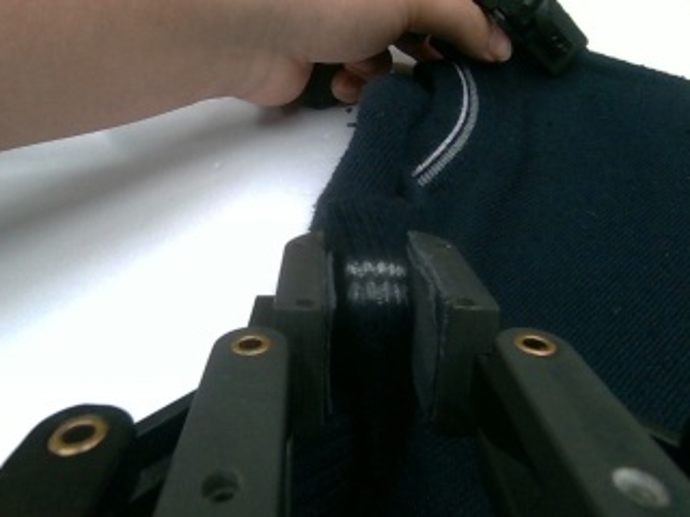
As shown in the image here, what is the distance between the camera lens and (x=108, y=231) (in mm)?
184

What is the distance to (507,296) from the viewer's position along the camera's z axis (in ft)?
0.513

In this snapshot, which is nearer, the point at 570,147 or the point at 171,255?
the point at 171,255

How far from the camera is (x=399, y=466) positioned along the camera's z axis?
10.3 cm

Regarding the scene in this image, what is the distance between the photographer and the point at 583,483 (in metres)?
0.049

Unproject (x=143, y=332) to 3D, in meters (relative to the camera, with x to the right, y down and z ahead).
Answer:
(-0.066, 0.025, 0.152)

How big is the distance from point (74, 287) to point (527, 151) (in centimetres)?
19.1

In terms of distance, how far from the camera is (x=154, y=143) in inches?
8.95

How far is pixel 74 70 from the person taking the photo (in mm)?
151

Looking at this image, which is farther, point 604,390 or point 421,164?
point 421,164

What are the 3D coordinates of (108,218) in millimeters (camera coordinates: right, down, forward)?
(-98, -17, 189)

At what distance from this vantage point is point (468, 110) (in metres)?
0.219

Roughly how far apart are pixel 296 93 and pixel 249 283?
0.321 ft

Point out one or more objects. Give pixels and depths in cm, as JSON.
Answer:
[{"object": "hem", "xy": [371, 283], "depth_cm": 9.6}]

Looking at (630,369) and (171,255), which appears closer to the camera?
(630,369)

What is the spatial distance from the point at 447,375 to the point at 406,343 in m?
0.016

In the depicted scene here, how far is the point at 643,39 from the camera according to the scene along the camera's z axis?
312 mm

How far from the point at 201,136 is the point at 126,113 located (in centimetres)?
5.9
